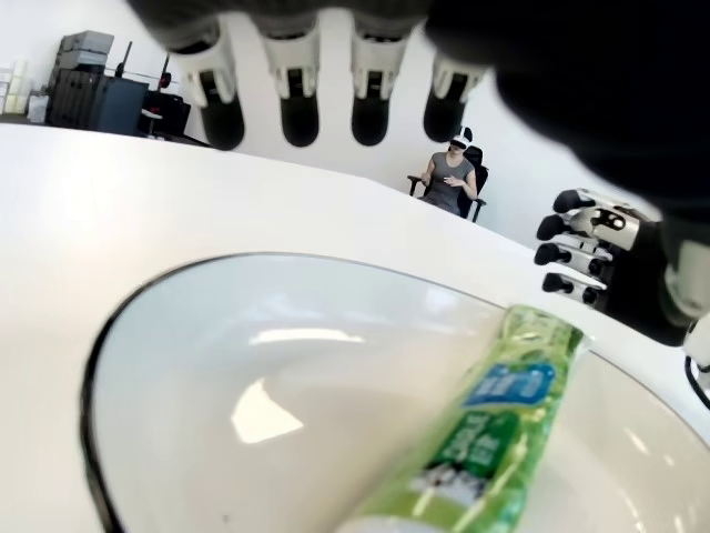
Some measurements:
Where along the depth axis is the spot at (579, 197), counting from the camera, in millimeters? 236 mm
